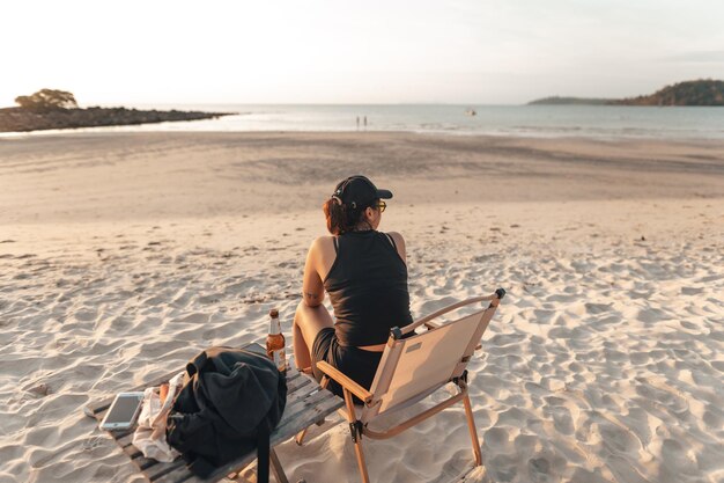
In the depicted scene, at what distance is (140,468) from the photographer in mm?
2141

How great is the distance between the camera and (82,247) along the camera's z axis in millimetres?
7910

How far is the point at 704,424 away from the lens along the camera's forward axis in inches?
137

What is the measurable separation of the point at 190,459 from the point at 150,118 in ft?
239

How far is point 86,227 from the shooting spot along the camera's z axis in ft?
31.5

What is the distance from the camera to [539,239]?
8562 mm

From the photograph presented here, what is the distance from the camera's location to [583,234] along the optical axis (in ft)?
29.2

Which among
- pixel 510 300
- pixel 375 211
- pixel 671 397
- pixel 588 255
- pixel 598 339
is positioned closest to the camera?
pixel 375 211

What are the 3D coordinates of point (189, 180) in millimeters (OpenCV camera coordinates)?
(-5506, -1952, 15445)

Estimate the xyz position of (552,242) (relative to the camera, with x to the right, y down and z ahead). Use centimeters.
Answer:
(326, 2, 830)

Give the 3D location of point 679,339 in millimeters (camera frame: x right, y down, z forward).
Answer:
(3040, 941, 4645)

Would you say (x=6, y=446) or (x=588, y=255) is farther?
(x=588, y=255)

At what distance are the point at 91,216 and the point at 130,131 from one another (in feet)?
110

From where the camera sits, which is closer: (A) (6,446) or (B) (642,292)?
(A) (6,446)

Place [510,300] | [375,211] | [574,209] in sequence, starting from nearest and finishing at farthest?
[375,211], [510,300], [574,209]

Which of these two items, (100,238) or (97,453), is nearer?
(97,453)

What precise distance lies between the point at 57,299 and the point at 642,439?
5.89 m

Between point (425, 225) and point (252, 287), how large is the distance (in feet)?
15.5

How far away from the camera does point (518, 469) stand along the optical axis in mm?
3057

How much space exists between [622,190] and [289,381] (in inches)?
578

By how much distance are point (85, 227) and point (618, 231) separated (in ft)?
34.0

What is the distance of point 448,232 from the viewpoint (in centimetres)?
912

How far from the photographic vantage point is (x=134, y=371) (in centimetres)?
409
